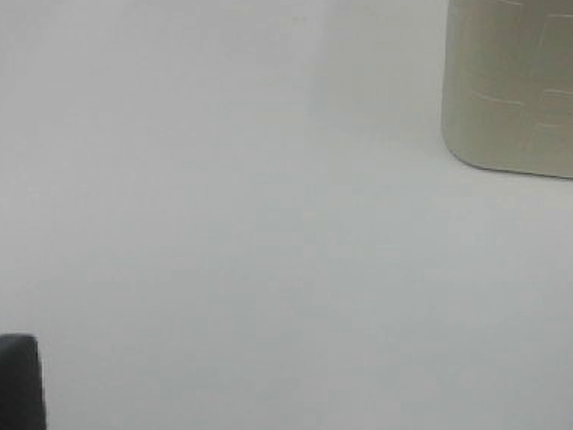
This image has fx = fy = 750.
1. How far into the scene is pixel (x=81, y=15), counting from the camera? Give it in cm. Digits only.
57.5
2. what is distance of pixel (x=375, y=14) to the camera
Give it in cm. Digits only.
56.4
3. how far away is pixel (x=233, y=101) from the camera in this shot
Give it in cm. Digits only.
50.9
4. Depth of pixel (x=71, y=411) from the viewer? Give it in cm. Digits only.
37.4
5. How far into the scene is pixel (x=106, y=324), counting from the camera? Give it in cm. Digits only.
40.4
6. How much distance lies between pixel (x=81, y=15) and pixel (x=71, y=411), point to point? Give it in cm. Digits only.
32.1
